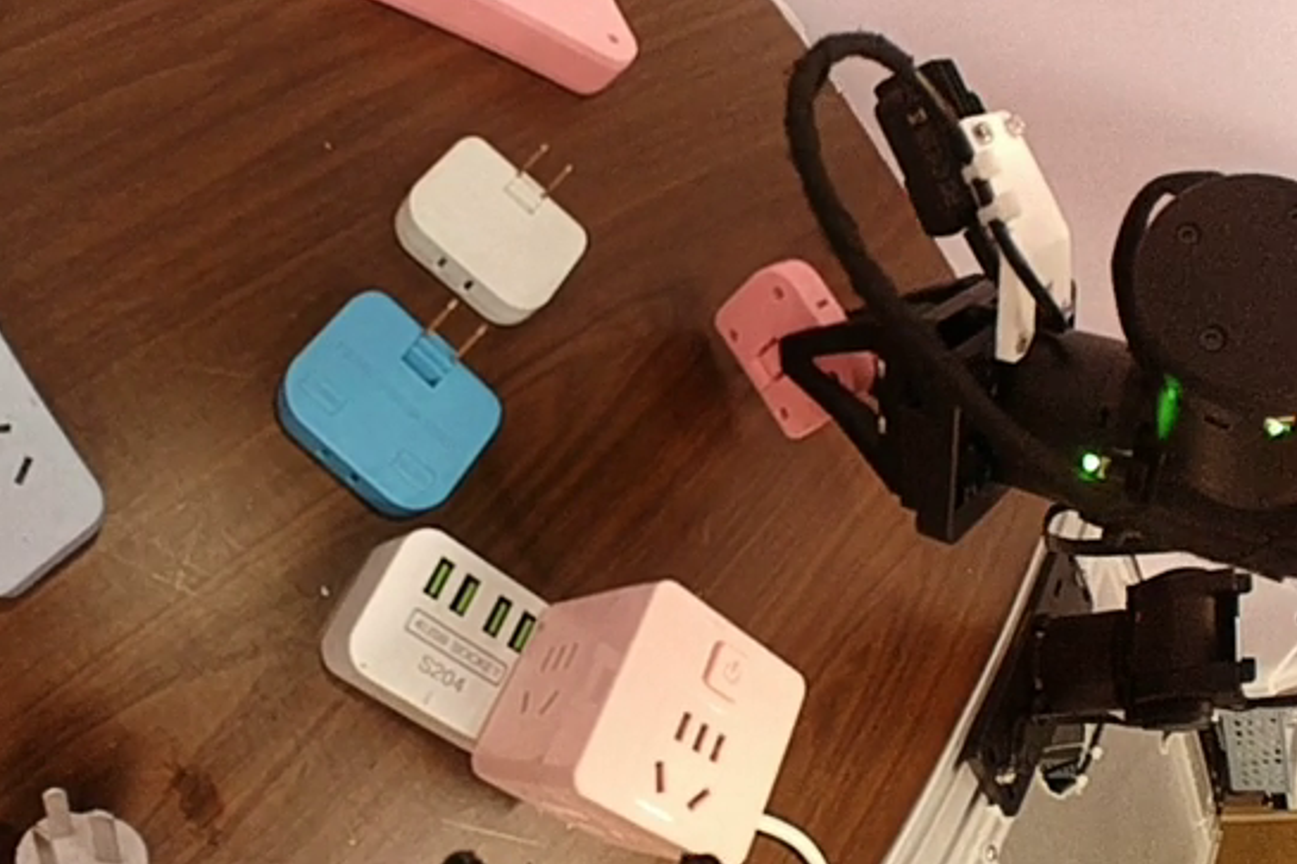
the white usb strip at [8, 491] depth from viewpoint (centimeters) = 17.2
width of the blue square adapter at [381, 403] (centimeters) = 6.5
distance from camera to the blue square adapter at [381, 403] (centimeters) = 24.6
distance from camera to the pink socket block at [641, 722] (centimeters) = 18.4
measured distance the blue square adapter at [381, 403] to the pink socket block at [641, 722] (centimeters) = 12.8
